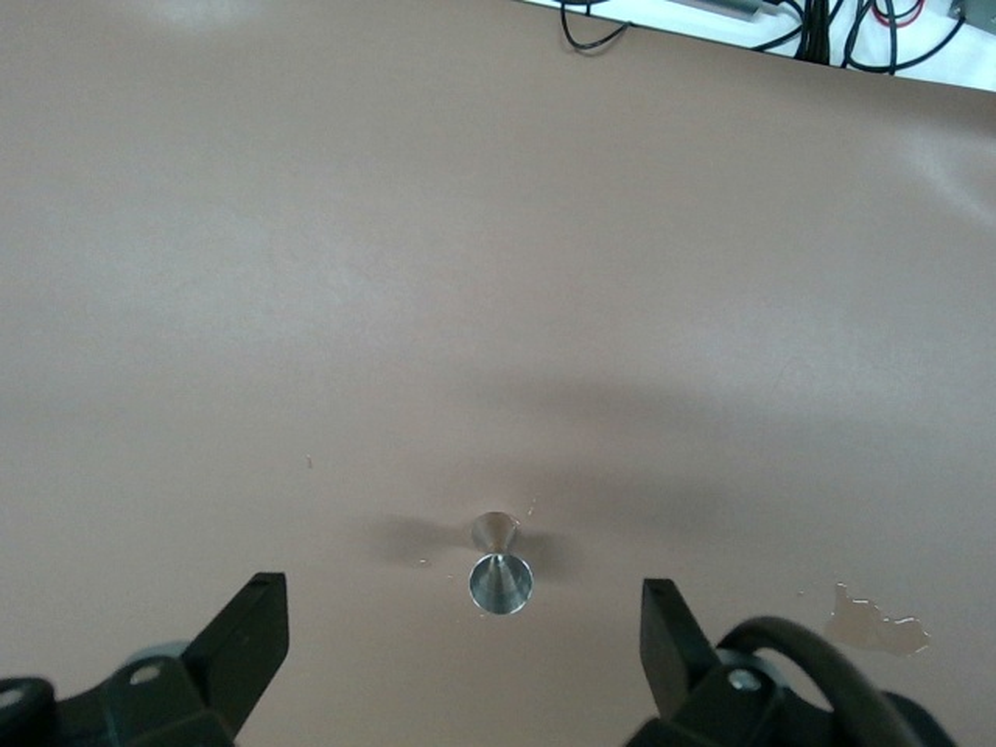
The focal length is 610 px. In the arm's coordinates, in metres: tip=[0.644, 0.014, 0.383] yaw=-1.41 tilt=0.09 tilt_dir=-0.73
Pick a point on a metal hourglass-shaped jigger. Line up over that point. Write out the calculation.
Metal hourglass-shaped jigger: at (500, 576)
Where the gripper would land: (463, 435)
Offset right in the image ≈ 0.027 m
Offset up in the image ≈ -0.103 m
Image right, in the arm's axes = (cos(yaw), sin(yaw)) = (cos(-1.41), sin(-1.41)) = (0.160, -0.987)
Image up, in the arm's axes = (-sin(yaw), cos(yaw)) = (0.987, 0.160)
Move = offset right * image right + offset up * image up = 0.027 * (0.160, -0.987) + (-0.103) * (0.987, 0.160) = (-0.097, -0.043) m
Goal = tip + move = (0.644, 0.014) + (-0.097, -0.043) = (0.547, -0.029) m
Distance to move = sqrt((-0.097)^2 + (-0.043)^2) = 0.106 m
Lined up before moving (within 0.02 m)? 0.106 >= 0.02, so no
